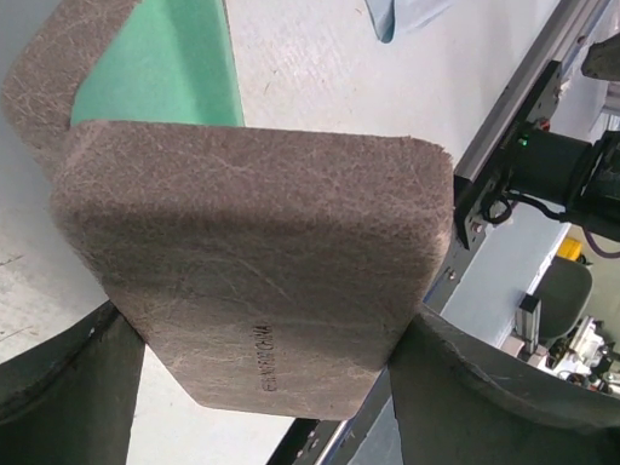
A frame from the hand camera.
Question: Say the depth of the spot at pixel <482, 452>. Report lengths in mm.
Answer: 78mm.

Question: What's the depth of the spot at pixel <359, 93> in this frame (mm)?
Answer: 289mm.

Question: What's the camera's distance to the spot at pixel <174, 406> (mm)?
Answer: 266mm.

